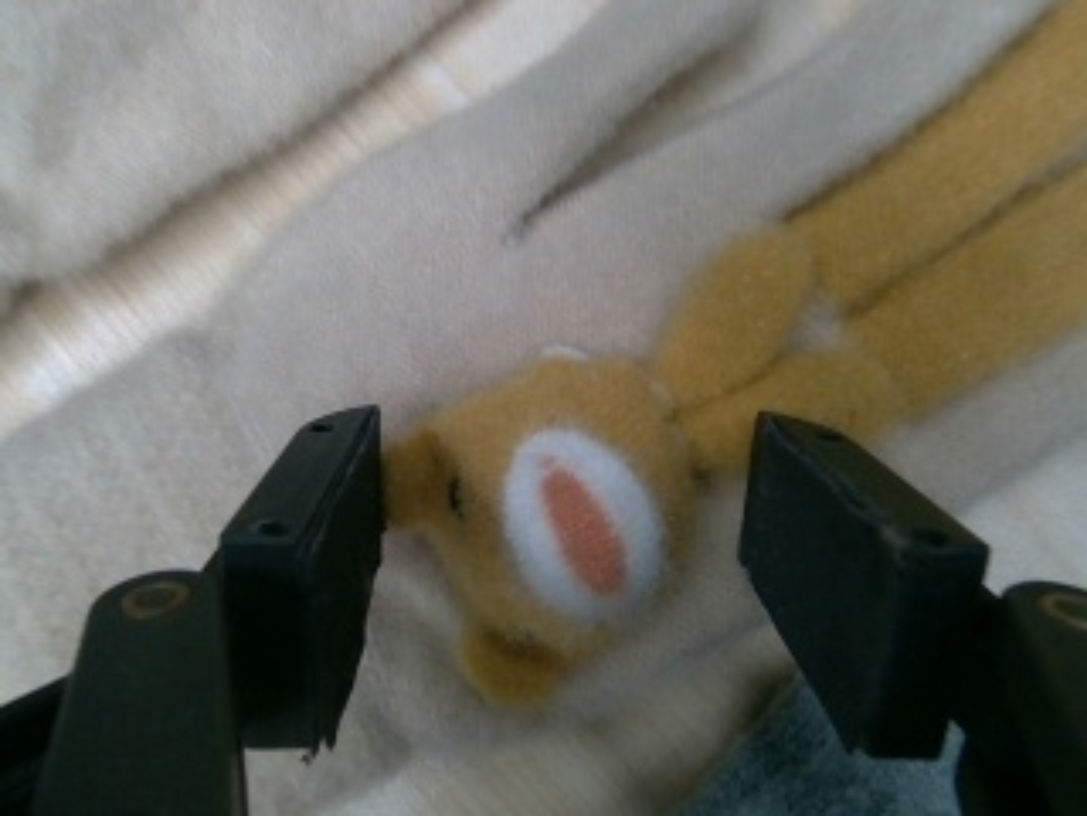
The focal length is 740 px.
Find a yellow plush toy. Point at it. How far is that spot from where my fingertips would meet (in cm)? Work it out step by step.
Where the fingertips would meet: pixel (549, 451), depth ≈ 11.2 cm
Yellow plush toy: pixel (946, 266), depth ≈ 11.2 cm
Ahead = object depth - fingertip depth = 11.2 - 11.2 = 0.0 cm
Right of the fingertips ≈ 6.1 cm
Down from the fingertips ≈ -2.8 cm
Straight-line distance = sqrt(ahead^2 + right^2 + down^2) = sqrt(0.0^2 + 6.1^2 + (-2.8)^2) = 6.7 cm
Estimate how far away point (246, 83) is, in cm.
11.9
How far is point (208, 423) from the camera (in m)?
0.112
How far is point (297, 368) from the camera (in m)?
0.112
